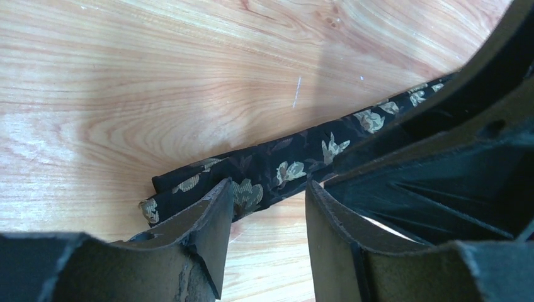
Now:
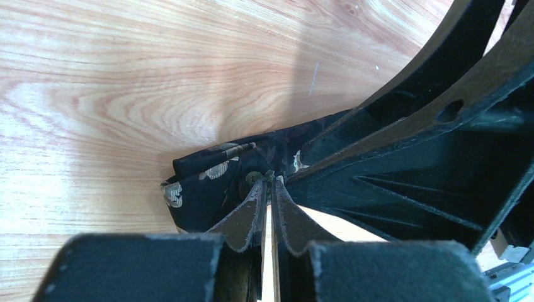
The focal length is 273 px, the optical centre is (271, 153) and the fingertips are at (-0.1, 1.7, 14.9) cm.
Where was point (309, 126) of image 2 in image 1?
[291, 139]
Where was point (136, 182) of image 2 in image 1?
[120, 203]
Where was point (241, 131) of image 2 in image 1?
[224, 147]
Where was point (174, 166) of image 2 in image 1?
[153, 184]
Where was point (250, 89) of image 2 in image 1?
[232, 106]
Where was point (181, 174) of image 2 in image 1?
[159, 191]
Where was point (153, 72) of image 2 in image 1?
[134, 96]
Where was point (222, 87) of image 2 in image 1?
[203, 106]
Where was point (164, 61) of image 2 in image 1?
[144, 85]
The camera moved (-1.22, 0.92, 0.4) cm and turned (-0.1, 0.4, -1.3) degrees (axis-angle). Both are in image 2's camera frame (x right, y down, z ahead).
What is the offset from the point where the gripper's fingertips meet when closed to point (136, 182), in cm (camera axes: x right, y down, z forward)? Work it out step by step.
In image 1: (120, 203)
Lens distortion: small
Without the rotation = (120, 203) rotated by (0.1, -0.4, 1.3) degrees = (116, 199)
Parallax in x = 116 - 136 = -20 px
Pixels from centre = 116 - 271 = -155 px
Depth = (focal length * move right - pixels from centre * move ahead) / parallax = (273 * (-1.22) - (-155) * 0.4) / (-20) = (-333.06 - (-62)) / (-20) = -271.06 / (-20) = 13.6 cm
Right of the camera = (x - centre x) * depth / focal length = (136 - 271) * 13.6 / 273 = -6.7 cm
Down from the camera = (y - centre y) * depth / focal length = (182 - 153) * 13.6 / 273 = 1.4 cm
From the fingertips = (right, down, depth) - fingertips = (-6.7, 1.4, 13.6) - (-0.1, 1.7, 14.9) = (-6.6, -0.3, -1.3) cm
Between the fingers? no
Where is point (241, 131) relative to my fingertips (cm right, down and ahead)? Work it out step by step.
In image 1: (224, 147)
Lens distortion: small
Without the rotation = (224, 147) rotated by (0.1, -0.4, 1.3) degrees = (222, 145)
Parallax in x = 222 - 241 = -19 px
Pixels from centre = 222 - 271 = -49 px
Depth = (focal length * move right - pixels from centre * move ahead) / parallax = (273 * (-1.22) - (-49) * 0.4) / (-19) = (-333.06 - (-19.6)) / (-19) = -313.46 / (-19) = 16.5 cm
Right of the camera = (x - centre x) * depth / focal length = (241 - 271) * 16.5 / 273 = -1.8 cm
Down from the camera = (y - centre y) * depth / focal length = (131 - 153) * 16.5 / 273 = -1.3 cm
From the fingertips = (right, down, depth) - fingertips = (-1.8, -1.3, 16.5) - (-0.1, 1.7, 14.9) = (-1.7, -3.0, 1.6) cm
Between the fingers? no
